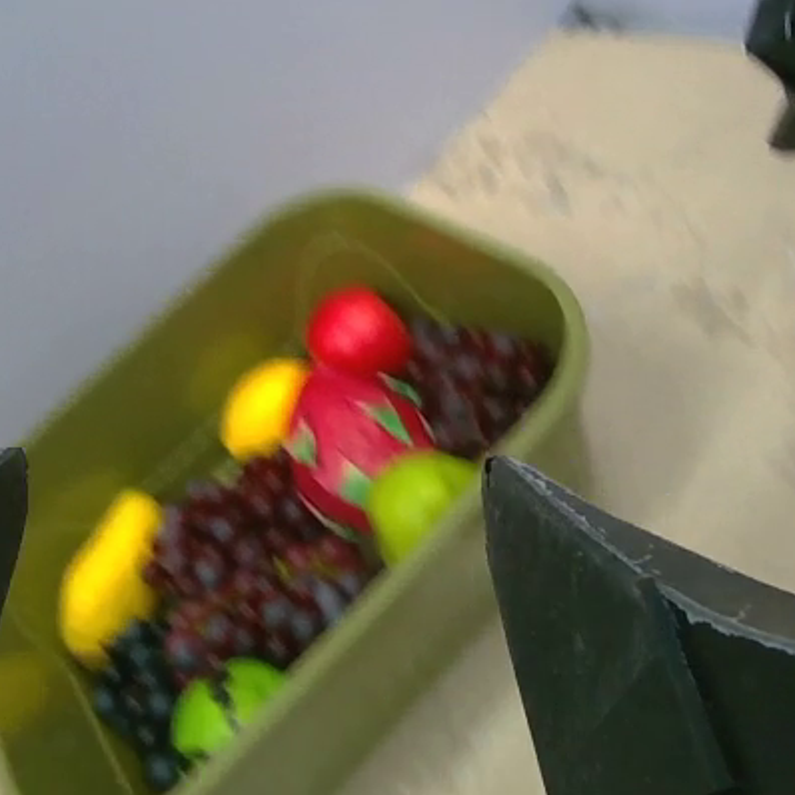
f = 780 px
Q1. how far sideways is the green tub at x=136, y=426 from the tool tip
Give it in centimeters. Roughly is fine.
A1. 11 centimeters left

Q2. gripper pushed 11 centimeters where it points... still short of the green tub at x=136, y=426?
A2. yes

